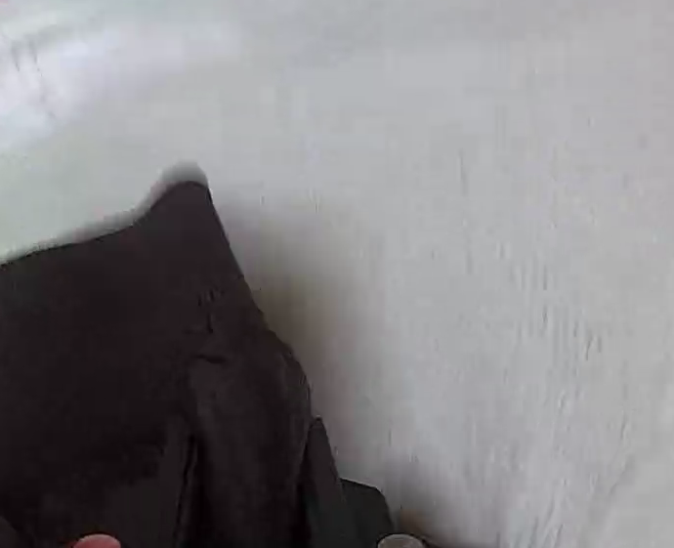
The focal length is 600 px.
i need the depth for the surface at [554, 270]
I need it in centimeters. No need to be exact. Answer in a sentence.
I'd say 15 cm.
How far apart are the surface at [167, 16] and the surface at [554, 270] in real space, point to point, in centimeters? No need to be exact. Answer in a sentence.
That's roughly 20 cm.
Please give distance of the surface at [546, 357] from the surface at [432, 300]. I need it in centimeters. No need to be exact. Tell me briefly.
Best guess: 3 cm.
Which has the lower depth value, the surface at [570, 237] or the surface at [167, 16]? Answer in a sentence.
The surface at [570, 237] is closer.
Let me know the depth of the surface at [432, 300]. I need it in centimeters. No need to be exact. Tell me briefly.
Around 15 cm.
